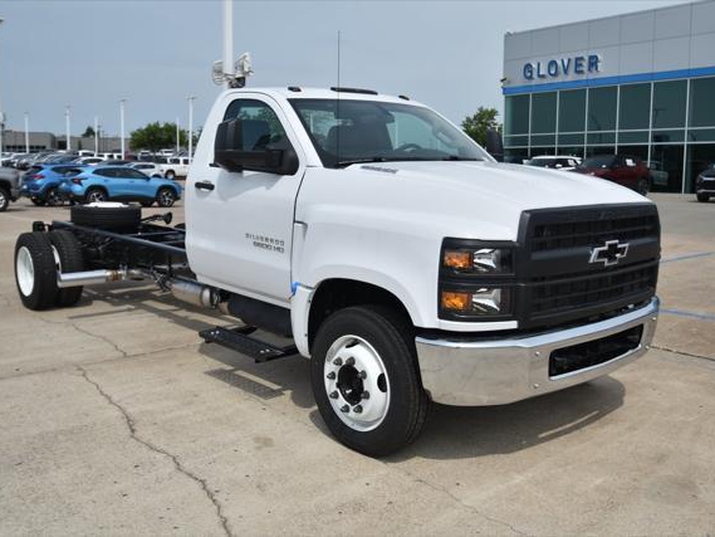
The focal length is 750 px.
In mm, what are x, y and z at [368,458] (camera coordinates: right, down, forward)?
(65, 1096, 4348)

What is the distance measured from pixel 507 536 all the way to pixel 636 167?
1117 inches

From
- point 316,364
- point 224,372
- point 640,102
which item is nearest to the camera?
point 316,364

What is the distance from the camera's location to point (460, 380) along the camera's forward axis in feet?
12.7

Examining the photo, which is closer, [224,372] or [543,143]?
[224,372]

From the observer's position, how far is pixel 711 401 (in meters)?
5.39

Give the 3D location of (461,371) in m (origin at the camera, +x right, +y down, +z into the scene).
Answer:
(0.53, 0.53, 3.85)

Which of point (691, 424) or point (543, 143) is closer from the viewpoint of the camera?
point (691, 424)

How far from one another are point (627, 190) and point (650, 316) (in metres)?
0.80

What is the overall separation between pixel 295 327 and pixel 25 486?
5.76 ft

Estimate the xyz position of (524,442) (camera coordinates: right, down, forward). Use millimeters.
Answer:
(1028, 1067, 4631)

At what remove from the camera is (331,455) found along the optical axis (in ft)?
14.4

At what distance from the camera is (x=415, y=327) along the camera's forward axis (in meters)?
4.14

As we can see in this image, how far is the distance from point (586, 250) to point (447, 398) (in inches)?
43.6

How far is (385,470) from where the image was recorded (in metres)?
4.20

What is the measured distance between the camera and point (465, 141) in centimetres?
577

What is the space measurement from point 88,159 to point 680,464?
148ft

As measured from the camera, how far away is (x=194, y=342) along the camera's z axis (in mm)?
7024

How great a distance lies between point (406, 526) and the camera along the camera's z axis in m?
3.58

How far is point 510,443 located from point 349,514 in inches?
53.2

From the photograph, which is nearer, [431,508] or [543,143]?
[431,508]

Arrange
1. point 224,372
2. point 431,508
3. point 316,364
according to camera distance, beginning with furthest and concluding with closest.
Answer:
point 224,372
point 316,364
point 431,508

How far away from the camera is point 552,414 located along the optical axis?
5109 mm
